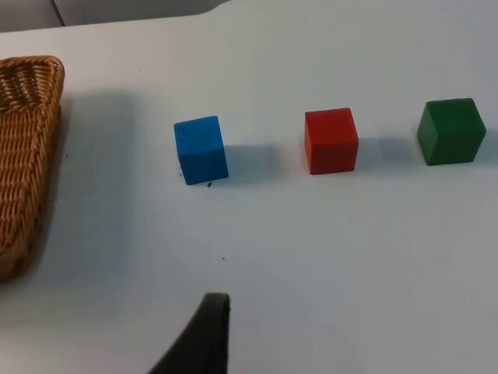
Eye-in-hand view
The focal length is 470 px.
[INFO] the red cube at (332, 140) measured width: 5.7 cm
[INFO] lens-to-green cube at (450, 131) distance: 47.1 cm
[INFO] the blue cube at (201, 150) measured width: 4.8 cm
